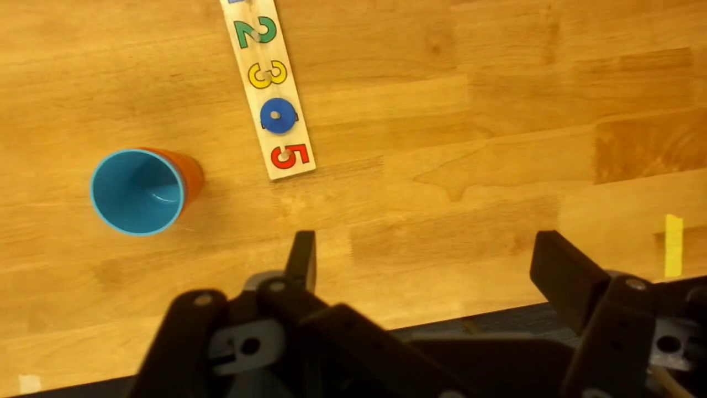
- After a quarter turn clockwise of the image, which of the blue cup or the dark blue disc lies closer to the right edge?
- the dark blue disc
- If the image is given a quarter turn counterclockwise, would the dark blue disc end up below or above the blue cup?
- above
- If the blue cup were shoved to the left across the picture, would it head toward the edge or the middle?
- the edge
- After turning the picture upside down, would the dark blue disc end up nearer the top edge than the blue cup?
- no
